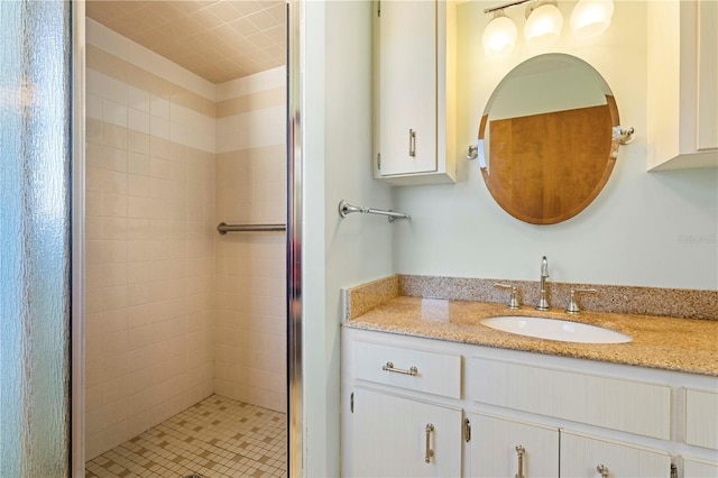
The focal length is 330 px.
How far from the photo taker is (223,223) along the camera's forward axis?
2.07m

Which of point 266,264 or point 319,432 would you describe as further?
point 266,264

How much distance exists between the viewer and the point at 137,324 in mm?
1699

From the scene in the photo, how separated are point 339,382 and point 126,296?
1.21 meters

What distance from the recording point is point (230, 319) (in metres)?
2.06

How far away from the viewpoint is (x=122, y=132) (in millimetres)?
1626

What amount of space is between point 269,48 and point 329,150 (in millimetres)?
1051

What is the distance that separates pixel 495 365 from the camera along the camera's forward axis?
94 cm

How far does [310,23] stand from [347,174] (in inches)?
20.3

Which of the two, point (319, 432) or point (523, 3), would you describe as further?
point (523, 3)

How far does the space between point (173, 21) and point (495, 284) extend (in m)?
1.91

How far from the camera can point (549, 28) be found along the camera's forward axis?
127 centimetres

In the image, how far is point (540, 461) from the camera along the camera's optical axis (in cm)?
89

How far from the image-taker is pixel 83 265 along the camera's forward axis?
672 mm

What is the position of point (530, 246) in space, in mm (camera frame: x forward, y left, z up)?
(1367, -711, -30)

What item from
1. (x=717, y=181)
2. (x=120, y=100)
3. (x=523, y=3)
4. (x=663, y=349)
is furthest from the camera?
(x=120, y=100)

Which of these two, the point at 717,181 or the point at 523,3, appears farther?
the point at 523,3

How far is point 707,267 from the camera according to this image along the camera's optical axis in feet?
3.72

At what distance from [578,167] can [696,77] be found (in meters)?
0.42

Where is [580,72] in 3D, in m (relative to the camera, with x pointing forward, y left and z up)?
(1.28, -0.86, 0.65)

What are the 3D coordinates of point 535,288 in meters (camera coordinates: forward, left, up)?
(1.34, -0.72, -0.20)

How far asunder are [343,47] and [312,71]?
0.61 feet

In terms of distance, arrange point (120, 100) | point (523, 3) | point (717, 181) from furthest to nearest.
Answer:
point (120, 100) → point (523, 3) → point (717, 181)
